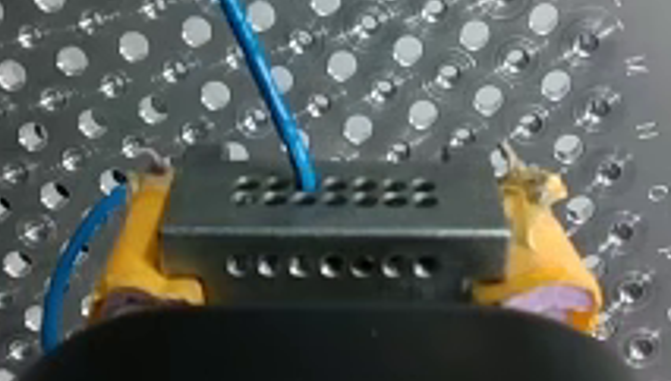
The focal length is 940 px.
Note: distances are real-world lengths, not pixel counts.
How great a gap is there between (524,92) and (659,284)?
7.6 centimetres

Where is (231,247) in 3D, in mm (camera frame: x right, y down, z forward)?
(-13, 7, 119)

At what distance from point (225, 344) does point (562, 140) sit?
0.22m

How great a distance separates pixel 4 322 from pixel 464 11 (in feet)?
0.60

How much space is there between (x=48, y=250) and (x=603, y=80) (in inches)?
7.21

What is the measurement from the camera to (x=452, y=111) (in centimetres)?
28.3

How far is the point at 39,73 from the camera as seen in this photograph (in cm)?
28.9

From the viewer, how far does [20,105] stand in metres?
0.29

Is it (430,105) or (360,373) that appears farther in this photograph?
(430,105)

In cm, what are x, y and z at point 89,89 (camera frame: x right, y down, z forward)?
(-7.6, -3.1, 29.0)

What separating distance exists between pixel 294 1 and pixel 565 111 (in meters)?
0.09

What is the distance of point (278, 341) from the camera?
8.4 cm

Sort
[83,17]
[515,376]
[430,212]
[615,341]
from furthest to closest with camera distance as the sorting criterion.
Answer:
1. [615,341]
2. [83,17]
3. [430,212]
4. [515,376]

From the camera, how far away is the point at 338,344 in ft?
0.28

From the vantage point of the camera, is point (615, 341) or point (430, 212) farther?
point (615, 341)

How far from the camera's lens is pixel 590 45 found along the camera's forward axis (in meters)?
0.27

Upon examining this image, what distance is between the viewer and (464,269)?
11.9 centimetres

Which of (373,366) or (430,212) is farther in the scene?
(430,212)

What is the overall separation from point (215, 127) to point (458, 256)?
0.18 meters

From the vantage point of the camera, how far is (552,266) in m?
0.12

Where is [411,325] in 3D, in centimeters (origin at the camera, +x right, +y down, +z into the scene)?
(0.7, 1.2, 8.6)

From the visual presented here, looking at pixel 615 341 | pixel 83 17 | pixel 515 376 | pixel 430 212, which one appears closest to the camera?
pixel 515 376

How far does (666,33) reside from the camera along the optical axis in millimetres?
270
